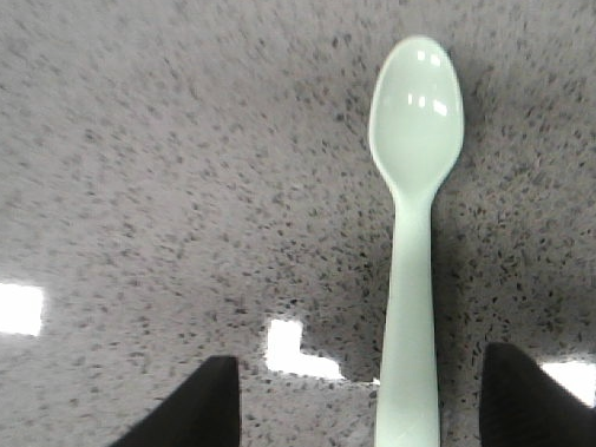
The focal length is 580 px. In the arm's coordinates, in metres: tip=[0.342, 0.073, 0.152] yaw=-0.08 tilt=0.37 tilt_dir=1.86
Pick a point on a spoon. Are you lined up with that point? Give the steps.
Spoon: pixel (416, 127)
Going straight down, the gripper lands at: (383, 325)
Offset right in the image ≈ 0.009 m
Offset up in the image ≈ 0.066 m
Image right, in the arm's axes = (cos(yaw), sin(yaw)) = (cos(-0.08), sin(-0.08)) = (0.997, -0.080)
Image up, in the arm's axes = (-sin(yaw), cos(yaw)) = (0.080, 0.997)
Move = offset right × image right + offset up × image up = 0.009 × (0.997, -0.080) + 0.066 × (0.080, 0.997) = (0.014, 0.065) m
Target = tip + move = (0.342, 0.073) + (0.014, 0.065) = (0.356, 0.138) m
Length of the move = √(0.014² + 0.065²) = 0.066 m
Lined up (within 0.02 m)? 0.066 ≥ 0.02, so no
